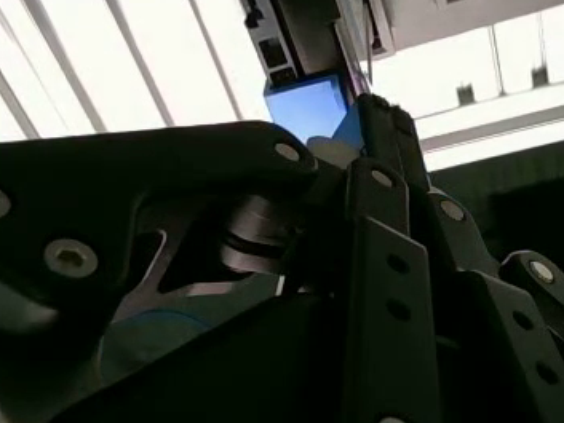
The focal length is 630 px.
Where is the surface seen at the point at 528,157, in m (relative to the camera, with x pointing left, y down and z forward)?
(-0.505, -0.111, 1.257)

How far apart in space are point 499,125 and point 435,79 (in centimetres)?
4.8

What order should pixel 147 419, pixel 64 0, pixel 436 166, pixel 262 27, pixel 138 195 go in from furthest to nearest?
pixel 436 166, pixel 64 0, pixel 262 27, pixel 138 195, pixel 147 419

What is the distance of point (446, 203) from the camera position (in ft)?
0.402

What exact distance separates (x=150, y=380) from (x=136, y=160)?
0.036m

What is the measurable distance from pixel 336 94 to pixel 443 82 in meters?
0.182

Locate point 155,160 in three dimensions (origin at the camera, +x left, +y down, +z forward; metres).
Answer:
(0.019, -0.008, 0.097)

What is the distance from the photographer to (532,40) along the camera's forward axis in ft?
1.025

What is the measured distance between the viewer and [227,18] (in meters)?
0.318

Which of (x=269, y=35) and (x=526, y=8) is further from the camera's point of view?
(x=526, y=8)

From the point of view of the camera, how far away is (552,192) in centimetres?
126.7

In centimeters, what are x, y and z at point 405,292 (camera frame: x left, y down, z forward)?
(-1.7, 1.1, 8.7)

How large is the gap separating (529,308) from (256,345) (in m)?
0.043

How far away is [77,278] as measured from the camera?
0.074 m

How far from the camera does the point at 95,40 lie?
330mm

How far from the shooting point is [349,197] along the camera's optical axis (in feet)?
0.363

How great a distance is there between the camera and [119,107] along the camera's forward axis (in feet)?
1.157

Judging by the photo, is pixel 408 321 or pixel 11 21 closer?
pixel 408 321

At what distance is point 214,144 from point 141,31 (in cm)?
24.2

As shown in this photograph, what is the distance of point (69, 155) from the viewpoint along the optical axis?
3.53 inches

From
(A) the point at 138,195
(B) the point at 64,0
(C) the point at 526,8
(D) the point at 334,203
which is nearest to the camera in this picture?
(A) the point at 138,195

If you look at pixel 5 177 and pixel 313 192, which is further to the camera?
pixel 313 192

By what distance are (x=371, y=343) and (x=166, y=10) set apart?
277 mm
